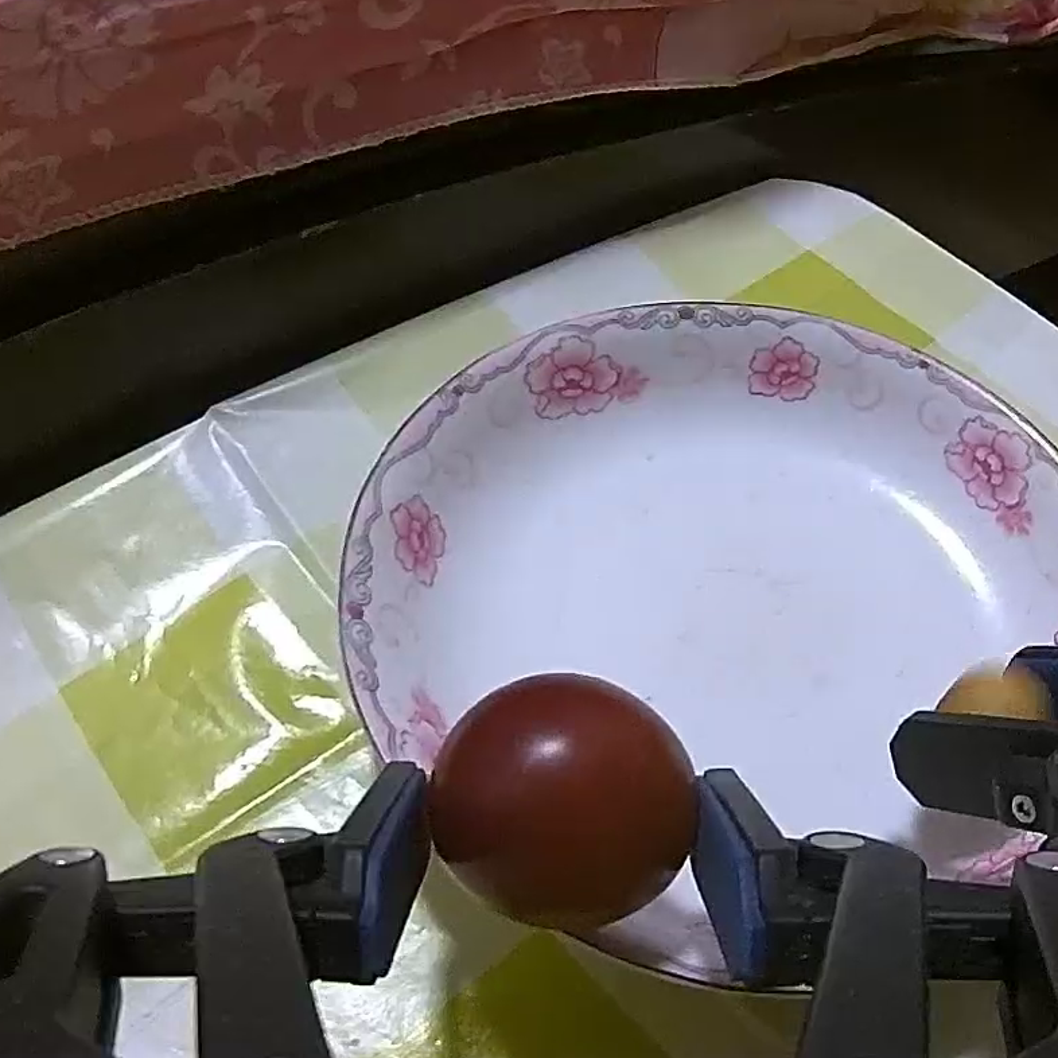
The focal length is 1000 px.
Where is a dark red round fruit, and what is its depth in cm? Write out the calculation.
Position in the image: (564, 785)
Edge pixels: (455, 728), (674, 875)
Span in pixels = √((674 − 455)² + (875 − 728)²) = 264 px
Real span ≈ 3.6 cm
Depth = focal length × real span ÷ span in pixels = 1000 × 3.6 ÷ 264 = 13.6 cm
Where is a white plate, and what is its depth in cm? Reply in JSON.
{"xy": [773, 524], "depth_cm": 25.0}
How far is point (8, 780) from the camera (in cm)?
19.9
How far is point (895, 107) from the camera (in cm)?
38.3
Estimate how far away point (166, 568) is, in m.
0.235
